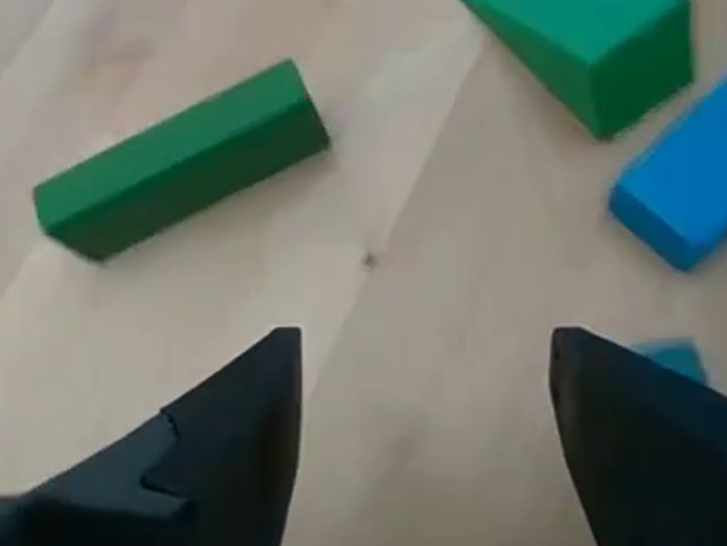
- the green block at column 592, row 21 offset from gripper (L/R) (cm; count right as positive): 4.5
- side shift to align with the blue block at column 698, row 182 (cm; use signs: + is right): 6.5
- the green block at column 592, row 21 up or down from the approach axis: up
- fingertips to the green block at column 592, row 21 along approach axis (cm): 7.2
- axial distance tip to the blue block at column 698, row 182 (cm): 4.8
